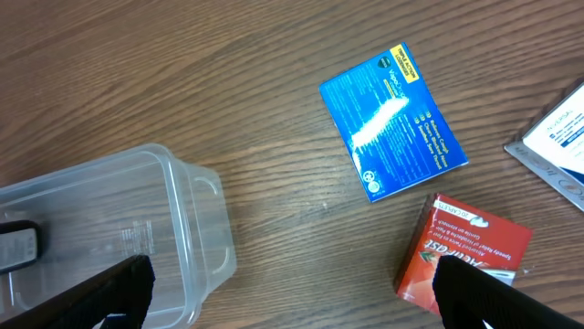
the blue packet @ 404,149 how wide
1) 7.7cm
2) 13.6cm
3) 4.4cm
4) 2.5cm
1
how long is the blue packet @ 404,149 actually, not in the image
1) 2.6cm
2) 11.0cm
3) 1.3cm
4) 5.4cm
2
Can you tell me whether the blue packet @ 404,149 or the container @ 132,204 is closer to the camera?
1) the container
2) the blue packet
2
